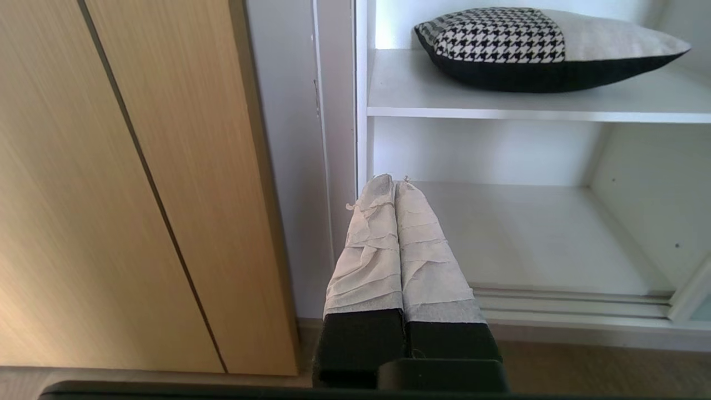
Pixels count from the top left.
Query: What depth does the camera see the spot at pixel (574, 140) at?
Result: 42 in.
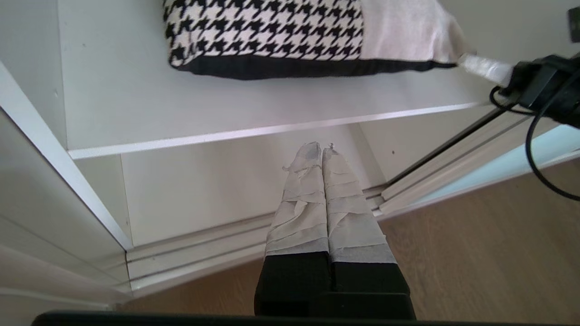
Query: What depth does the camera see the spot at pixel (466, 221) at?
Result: 43 in.
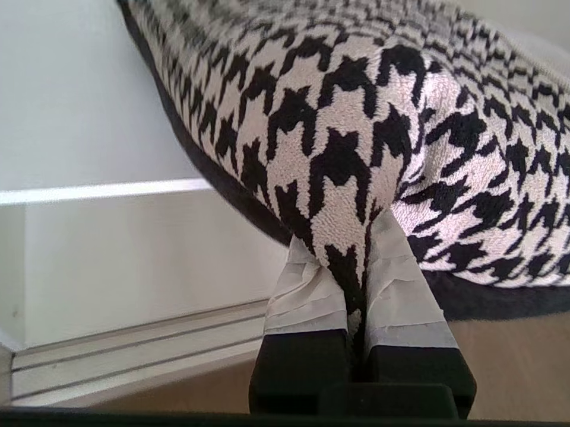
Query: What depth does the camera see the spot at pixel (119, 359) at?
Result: 25 in.
